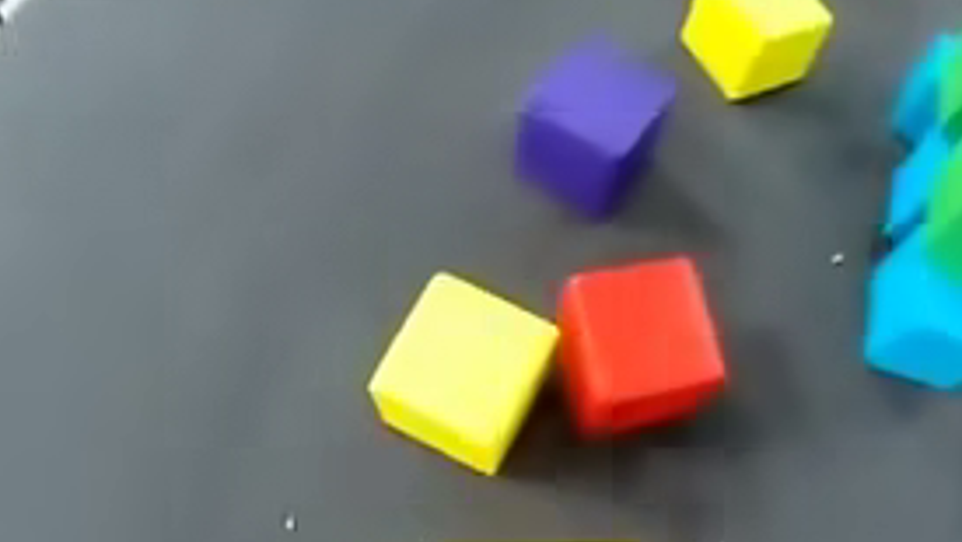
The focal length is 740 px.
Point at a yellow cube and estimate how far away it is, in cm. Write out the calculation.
Location: (460, 372)
Opposite edges: (395, 337), (530, 404)
Apparent size = sqrt((530 - 395)^2 + (404 - 337)^2) = 151 px
Actual size: about 3.2 cm
Depth = focal length * actual size / apparent size = 740 * 3.2 / 151 = 15.7 cm
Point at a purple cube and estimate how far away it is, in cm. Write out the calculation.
Location: (592, 113)
Opposite edges: (528, 94), (647, 154)
Apparent size = sqrt((647 - 528)^2 + (154 - 94)^2) = 133 px
Actual size: about 3.3 cm
Depth = focal length * actual size / apparent size = 740 * 3.3 / 133 = 18.4 cm
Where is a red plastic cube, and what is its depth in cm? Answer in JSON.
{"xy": [638, 347], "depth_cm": 15.8}
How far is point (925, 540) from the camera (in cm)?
18.1
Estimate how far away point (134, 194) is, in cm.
19.2
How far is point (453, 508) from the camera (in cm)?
17.4
